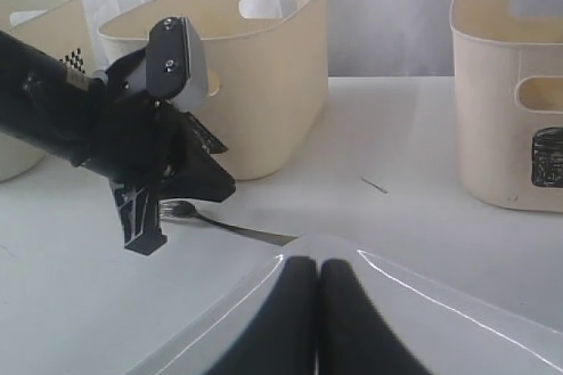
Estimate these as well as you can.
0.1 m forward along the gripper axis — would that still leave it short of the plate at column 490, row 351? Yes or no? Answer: yes
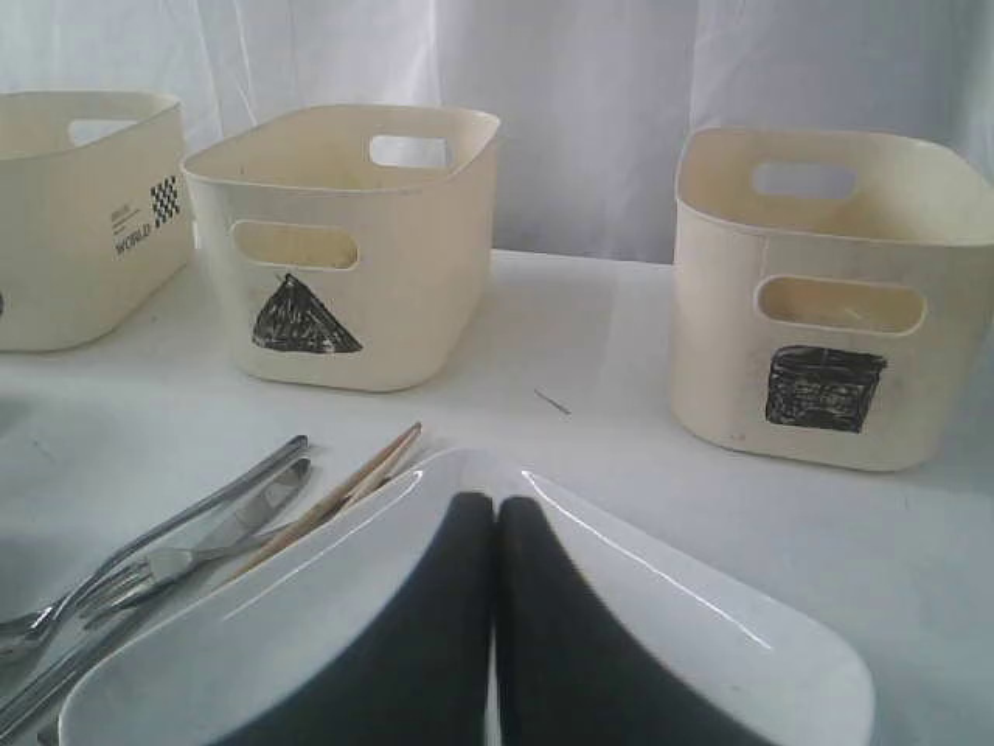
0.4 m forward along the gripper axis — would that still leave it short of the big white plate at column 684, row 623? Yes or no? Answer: no
